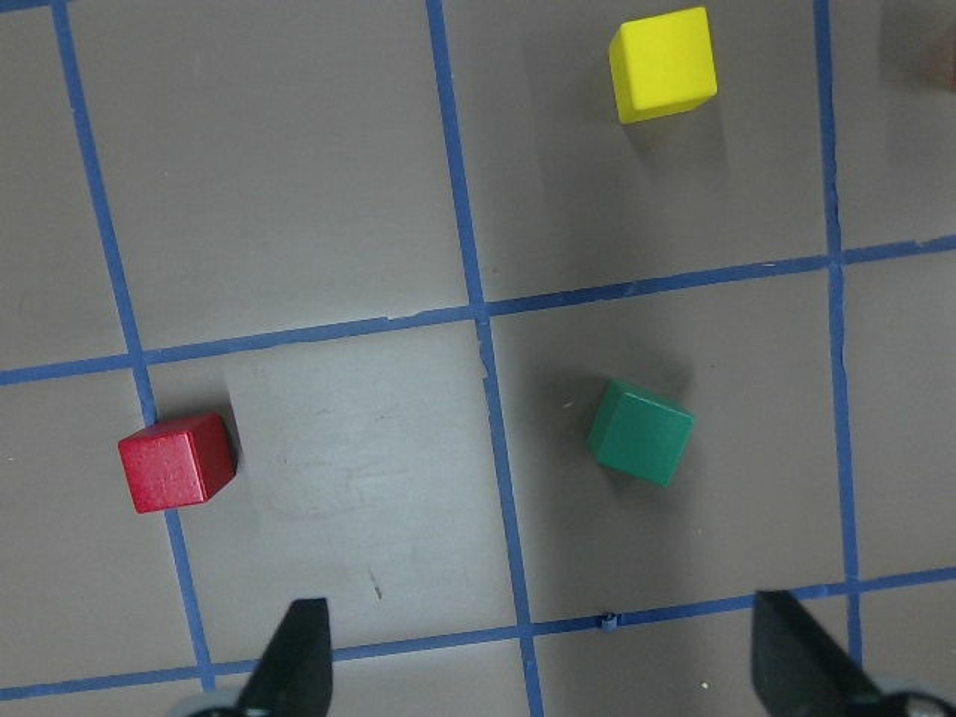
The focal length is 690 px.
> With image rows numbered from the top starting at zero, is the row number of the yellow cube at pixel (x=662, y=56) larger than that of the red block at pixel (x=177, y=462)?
no
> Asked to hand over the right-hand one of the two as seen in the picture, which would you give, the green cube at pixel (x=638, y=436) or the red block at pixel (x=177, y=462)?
the green cube
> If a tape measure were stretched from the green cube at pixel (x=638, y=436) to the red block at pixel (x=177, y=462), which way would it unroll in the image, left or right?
left
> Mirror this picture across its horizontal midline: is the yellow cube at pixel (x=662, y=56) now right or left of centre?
right
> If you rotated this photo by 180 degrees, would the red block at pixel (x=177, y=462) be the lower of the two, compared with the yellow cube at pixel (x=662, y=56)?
no
